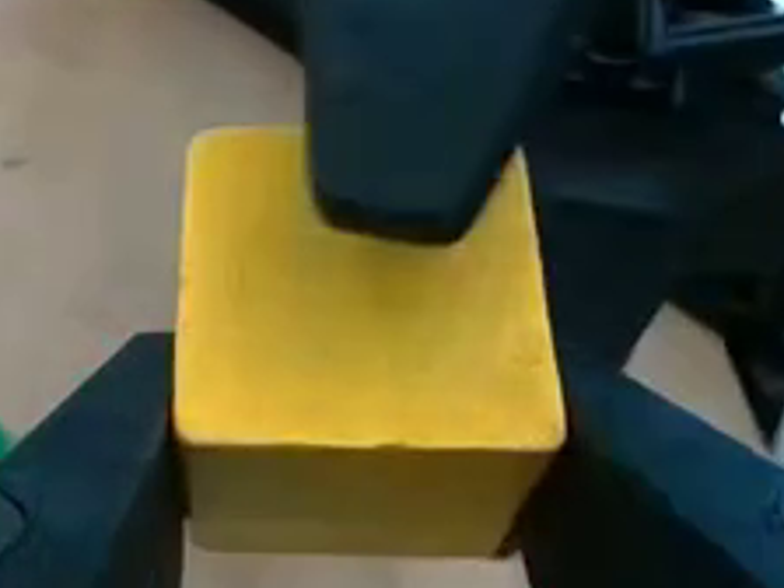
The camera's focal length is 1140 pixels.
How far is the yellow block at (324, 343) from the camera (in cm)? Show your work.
Actual size ~ 2.9 cm
Edge pixels: (176, 343), (551, 343)
Size in pixels = 551 - 176 = 375 px
Distance = focal length * actual size / size in pixels = 1140 * 2.9 / 375 = 8.8 cm
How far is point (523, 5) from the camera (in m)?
0.085
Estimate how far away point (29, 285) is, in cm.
32.6
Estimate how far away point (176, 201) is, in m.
0.400
